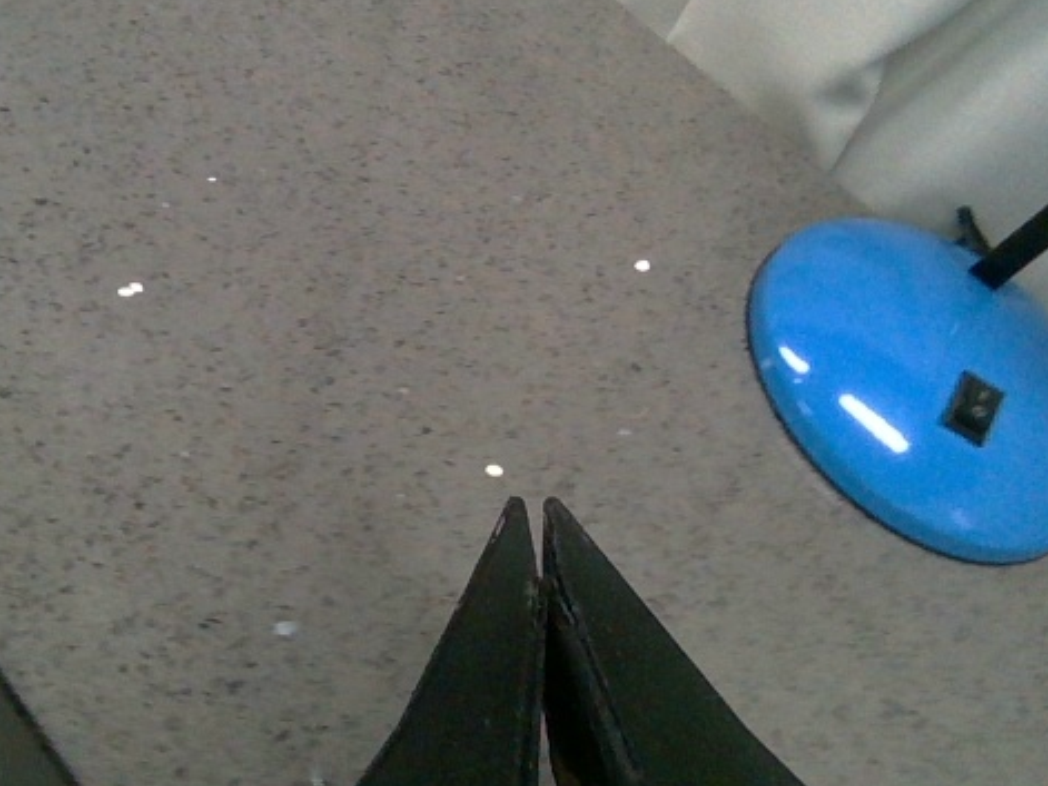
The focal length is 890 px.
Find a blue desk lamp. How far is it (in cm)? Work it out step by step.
Location: (924, 384)
Endpoints: (951, 243), (1041, 553)
Span in the image = √((1041 - 951)² + (553 - 243)²) = 323 px
Real span ≈ 11.4 cm
Depth = focal length × real span / span in the image = 890 × 11.4 / 323 = 31.4 cm
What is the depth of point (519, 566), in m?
0.08
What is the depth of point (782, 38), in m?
0.37
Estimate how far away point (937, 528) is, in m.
0.28
